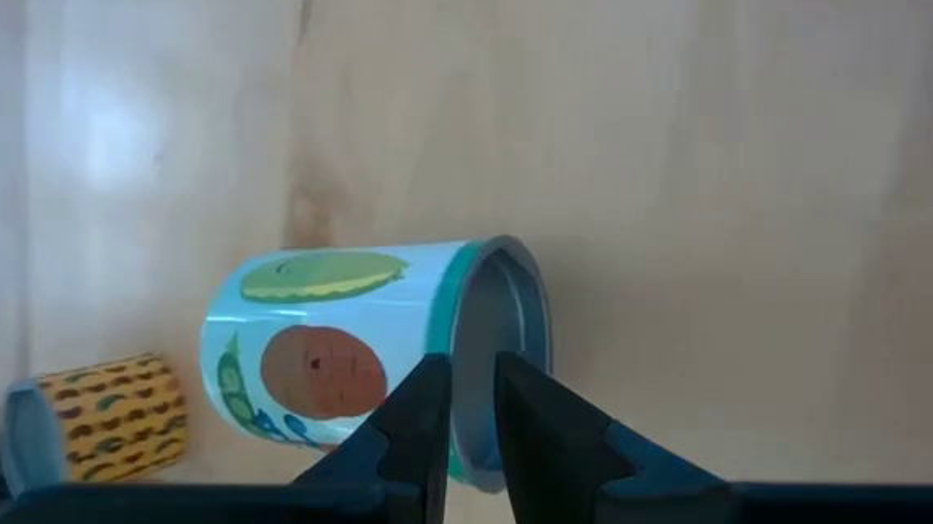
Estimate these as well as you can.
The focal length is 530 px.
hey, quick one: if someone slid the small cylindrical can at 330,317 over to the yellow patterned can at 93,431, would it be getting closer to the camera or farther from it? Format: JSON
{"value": "farther"}
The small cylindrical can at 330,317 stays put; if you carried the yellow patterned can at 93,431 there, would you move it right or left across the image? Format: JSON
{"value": "right"}
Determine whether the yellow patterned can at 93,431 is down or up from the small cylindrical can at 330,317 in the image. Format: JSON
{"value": "down"}
